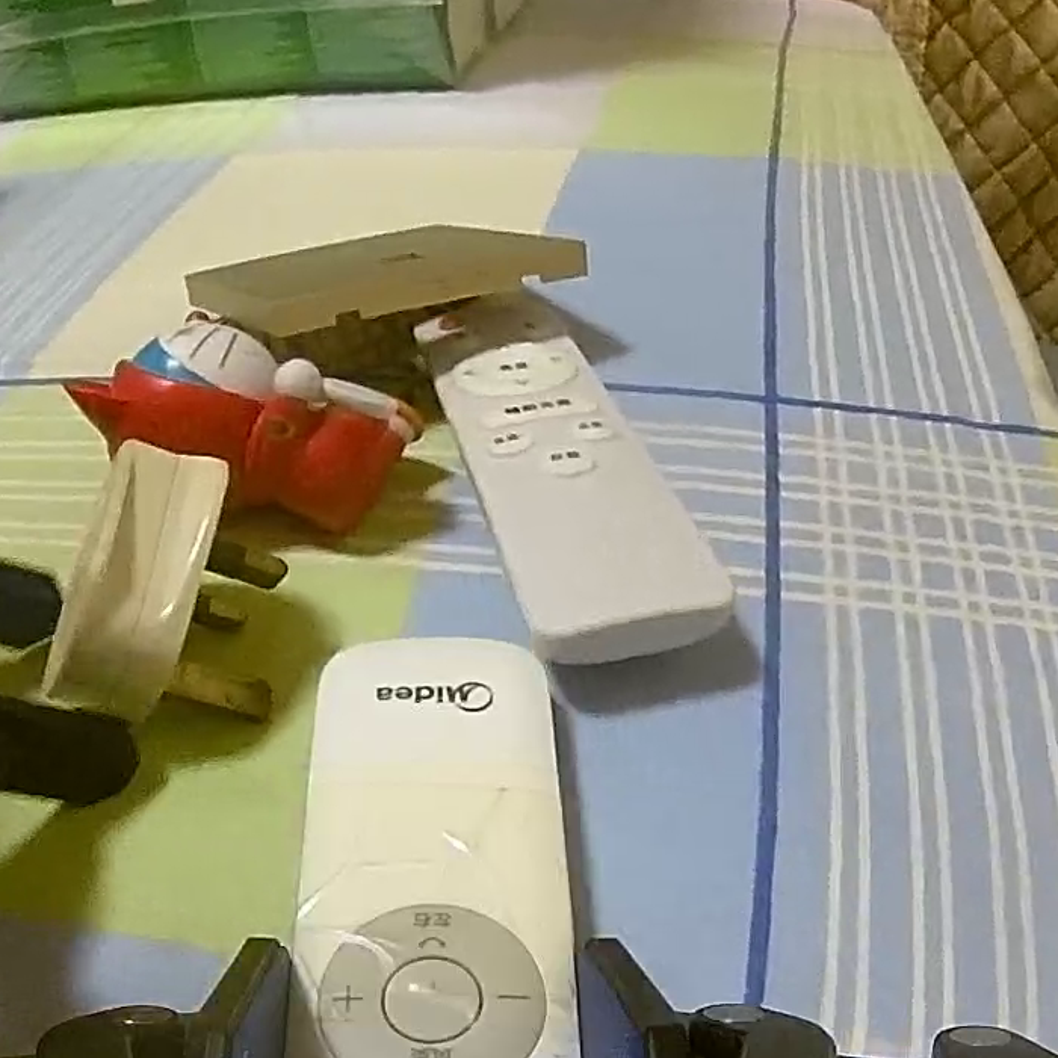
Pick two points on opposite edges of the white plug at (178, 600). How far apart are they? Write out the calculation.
Actual size: about 4.9 cm
Endpoints: (150, 716), (214, 460)
Size in pixels = sqrt((214 - 150)^2 + (716 - 460)^2) = 264 px
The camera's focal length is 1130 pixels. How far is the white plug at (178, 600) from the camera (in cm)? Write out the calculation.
Depth = focal length * actual size / size in pixels = 1130 * 4.9 / 264 = 21.0 cm
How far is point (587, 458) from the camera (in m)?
0.24
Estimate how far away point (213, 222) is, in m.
0.39
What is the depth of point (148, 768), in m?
0.21
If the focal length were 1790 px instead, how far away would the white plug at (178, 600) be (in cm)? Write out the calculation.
Depth = focal length * actual size / size in pixels = 1790 * 4.9 / 264 = 33.2 cm
